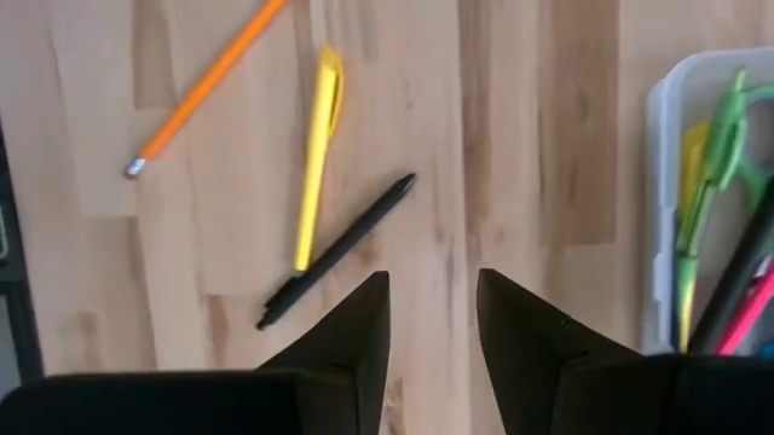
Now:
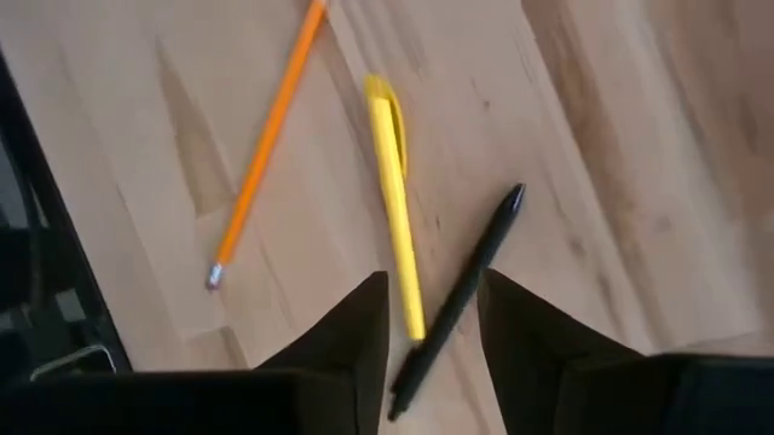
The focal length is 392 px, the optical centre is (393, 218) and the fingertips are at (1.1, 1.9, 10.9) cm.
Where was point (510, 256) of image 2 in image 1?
[391, 225]
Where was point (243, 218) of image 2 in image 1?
[178, 125]
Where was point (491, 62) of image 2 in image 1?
[424, 74]
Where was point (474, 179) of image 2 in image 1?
[381, 158]
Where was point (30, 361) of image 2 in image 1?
out of view
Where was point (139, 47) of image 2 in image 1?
out of view
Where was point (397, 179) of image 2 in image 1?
[322, 137]
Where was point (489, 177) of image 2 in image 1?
[392, 160]
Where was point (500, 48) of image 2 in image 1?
[433, 67]
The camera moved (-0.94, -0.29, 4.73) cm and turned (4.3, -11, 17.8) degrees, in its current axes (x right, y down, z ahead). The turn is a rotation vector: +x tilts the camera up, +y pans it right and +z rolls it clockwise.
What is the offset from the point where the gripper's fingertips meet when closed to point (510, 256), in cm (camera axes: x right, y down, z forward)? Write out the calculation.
In image 1: (391, 225)
Lens distortion: small
Corrected for the turn = (391, 225) rotated by (-4.3, 11, -17.8) degrees = (473, 243)
Shift in x = 473 − 510 = -37 px
Pixels from centre = 473 − 393 = 80 px
Depth = (focal length × move right − pixels from centre × move ahead) / shift = (392 × (-0.94) − 80 × 4.73) / (-37) = (-368.48 − 378.4) / (-37) = -746.88 / (-37) = 20.2 cm
Right of the camera = (x − centre x) × depth / focal length = (510 − 393) × 20.2 / 392 = 6.0 cm
Down from the camera = (y − centre y) × depth / focal length = (256 − 218) × 20.2 / 392 = 2.0 cm
Offset = (right, down, depth) − fingertips = (6.0, 2.0, 20.2) − (1.1, 1.9, 10.9) = (4.9, 0.1, 9.3) cm
Between the fingers? no
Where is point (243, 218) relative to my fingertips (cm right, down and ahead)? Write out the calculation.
In image 1: (178, 125)
Lens distortion: small, but the parallax is too slight for a reliable depth
Estimated depth ≈ 23.0 cm
Right of the camera = (x − centre x) × depth / focal length = (243 − 393) × 23.0 / 392 = -8.8 cm
Down from the camera = (y − centre y) × depth / focal length = (218 − 218) × 23.0 / 392 = 0.0 cm
Offset = (right, down, depth) − fingertips = (-8.8, 0.0, 23.0) − (1.1, 1.9, 10.9) = (-9.9, -1.9, 12.1) cm
Between the fingers? no
